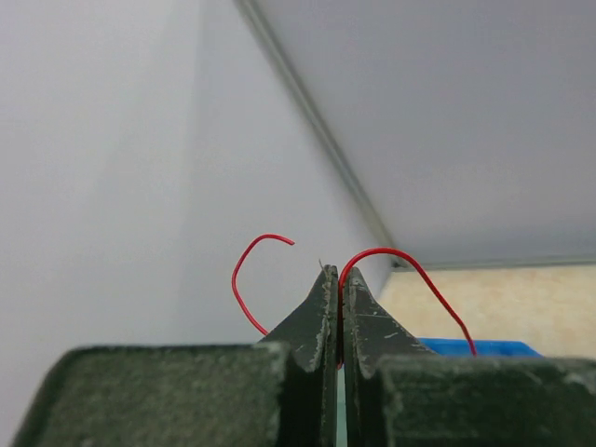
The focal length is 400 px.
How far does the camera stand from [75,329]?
2.031 ft

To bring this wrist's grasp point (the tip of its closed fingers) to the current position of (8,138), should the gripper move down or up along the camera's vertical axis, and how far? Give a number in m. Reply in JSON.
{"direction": "up", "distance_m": 0.135}

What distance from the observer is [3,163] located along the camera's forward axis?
0.580 metres

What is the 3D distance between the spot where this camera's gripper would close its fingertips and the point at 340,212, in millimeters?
922

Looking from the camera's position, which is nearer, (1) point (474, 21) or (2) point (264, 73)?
(1) point (474, 21)

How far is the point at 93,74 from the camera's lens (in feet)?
2.211

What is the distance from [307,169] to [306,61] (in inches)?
9.75

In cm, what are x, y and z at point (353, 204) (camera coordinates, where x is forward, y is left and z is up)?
(110.2, -15.5, 5.2)

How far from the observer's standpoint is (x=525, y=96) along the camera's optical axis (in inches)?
28.11

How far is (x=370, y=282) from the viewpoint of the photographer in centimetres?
111.3

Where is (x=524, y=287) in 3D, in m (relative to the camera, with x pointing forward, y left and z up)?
(0.841, -0.503, -0.142)

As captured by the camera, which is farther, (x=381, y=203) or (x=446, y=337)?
(x=381, y=203)

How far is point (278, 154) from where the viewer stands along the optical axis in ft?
3.040

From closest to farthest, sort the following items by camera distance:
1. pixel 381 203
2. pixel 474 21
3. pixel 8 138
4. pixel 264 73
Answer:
pixel 8 138 < pixel 474 21 < pixel 264 73 < pixel 381 203

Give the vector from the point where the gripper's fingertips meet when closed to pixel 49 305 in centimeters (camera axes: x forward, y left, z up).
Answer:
(45.1, 36.2, -9.6)

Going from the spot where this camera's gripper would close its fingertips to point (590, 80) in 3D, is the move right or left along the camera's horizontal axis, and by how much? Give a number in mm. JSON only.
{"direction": "right", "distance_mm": 489}

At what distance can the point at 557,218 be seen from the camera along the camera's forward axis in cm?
83.4

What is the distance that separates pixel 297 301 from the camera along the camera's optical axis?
3.044 feet

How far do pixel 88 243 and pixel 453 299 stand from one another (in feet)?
2.506

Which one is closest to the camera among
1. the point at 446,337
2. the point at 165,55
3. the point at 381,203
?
the point at 165,55

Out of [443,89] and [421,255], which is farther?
[421,255]

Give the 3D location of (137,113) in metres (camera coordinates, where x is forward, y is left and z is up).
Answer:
(0.713, 0.270, 0.187)

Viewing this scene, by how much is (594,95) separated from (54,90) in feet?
2.887

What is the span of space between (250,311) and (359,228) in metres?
0.420

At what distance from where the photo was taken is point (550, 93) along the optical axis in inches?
27.03

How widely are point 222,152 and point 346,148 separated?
35.2 centimetres

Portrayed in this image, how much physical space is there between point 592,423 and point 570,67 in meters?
0.815
